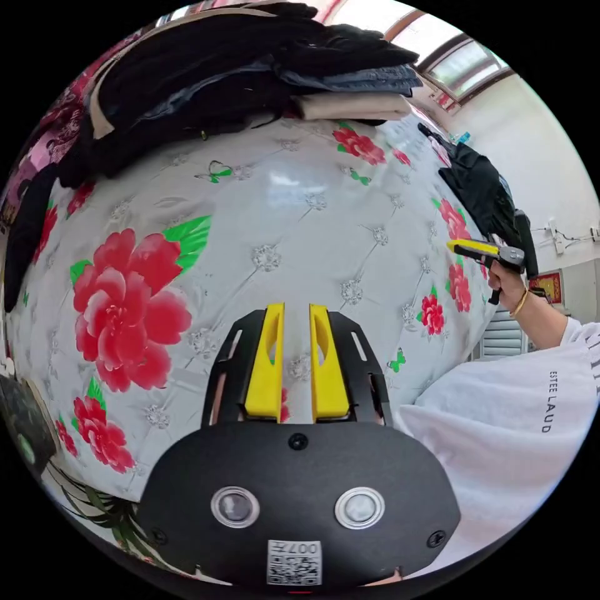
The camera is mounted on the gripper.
[request] Does pixel <347, 267> lie beyond 0.15 m of the camera?
[reply] yes
[request] distance camera pixel <392, 386>
Roughly is fine.
[reply] 0.27 m from the camera.
[request] In this picture, how far from the camera is pixel <306, 214>? Roughly is fine.
[reply] That's 0.27 m.
[request] Estimate how far from the lens pixel <182, 322> is. Roughly is fine.
[reply] Somewhere near 0.20 m.
